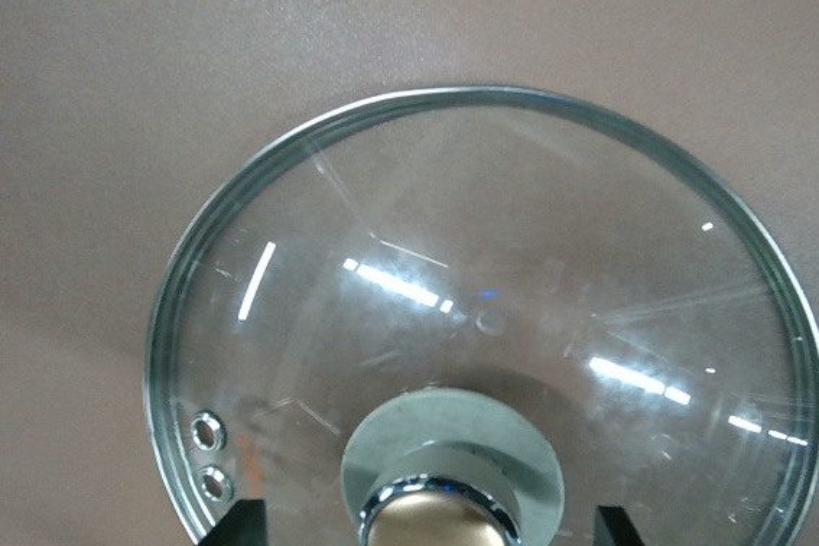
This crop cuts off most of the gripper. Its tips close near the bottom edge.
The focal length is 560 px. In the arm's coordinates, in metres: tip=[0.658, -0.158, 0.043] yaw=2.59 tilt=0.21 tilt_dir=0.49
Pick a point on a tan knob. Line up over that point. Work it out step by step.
Tan knob: pixel (441, 542)
Spot straight below the gripper: (431, 535)
Error right in the picture ≈ 0.006 m
Error up in the picture ≈ 0.008 m
Picture right, in the arm's axes = (cos(yaw), sin(yaw)) = (cos(2.59), sin(2.59)) = (-0.852, 0.524)
Picture up, in the arm's axes = (-sin(yaw), cos(yaw)) = (-0.524, -0.852)
Move = error right × picture right + error up × picture up = 0.006 × (-0.852, 0.524) + 0.008 × (-0.524, -0.852) = (-0.009, -0.004) m
Target = tip + move = (0.658, -0.158) + (-0.009, -0.004) = (0.649, -0.162) m
Length of the move = √((-0.009)² + (-0.004)²) = 0.010 m
Lined up before the move (within 0.02 m)? 0.010 < 0.02, so yes
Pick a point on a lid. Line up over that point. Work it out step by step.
Lid: pixel (491, 291)
Spot straight below the gripper: (431, 535)
Error right in the picture ≈ 0.016 m
Error up in the picture ≈ 0.064 m
Picture right, in the arm's axes = (cos(yaw), sin(yaw)) = (cos(2.59), sin(2.59)) = (-0.852, 0.524)
Picture up, in the arm's axes = (-sin(yaw), cos(yaw)) = (-0.524, -0.852)
Move = error right × picture right + error up × picture up = 0.016 × (-0.852, 0.524) + 0.064 × (-0.524, -0.852) = (-0.047, -0.046) m
Target = tip + move = (0.658, -0.158) + (-0.047, -0.046) = (0.611, -0.204) m
Length of the move = √((-0.047)² + (-0.046)²) = 0.066 m
Lined up before the move (within 0.02 m)? 0.066 ≥ 0.02, so no
